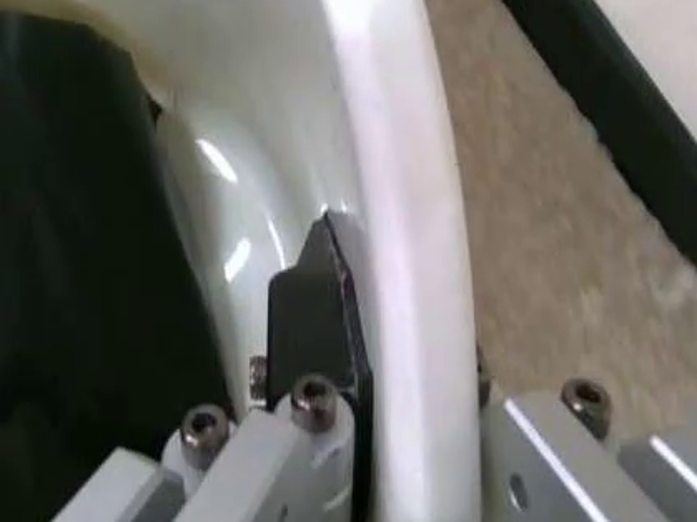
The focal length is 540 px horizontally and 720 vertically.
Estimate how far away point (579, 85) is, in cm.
34.1
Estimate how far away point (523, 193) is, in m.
0.351
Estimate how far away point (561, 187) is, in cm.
35.0
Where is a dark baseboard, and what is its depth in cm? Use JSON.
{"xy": [659, 158], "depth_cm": 32.3}
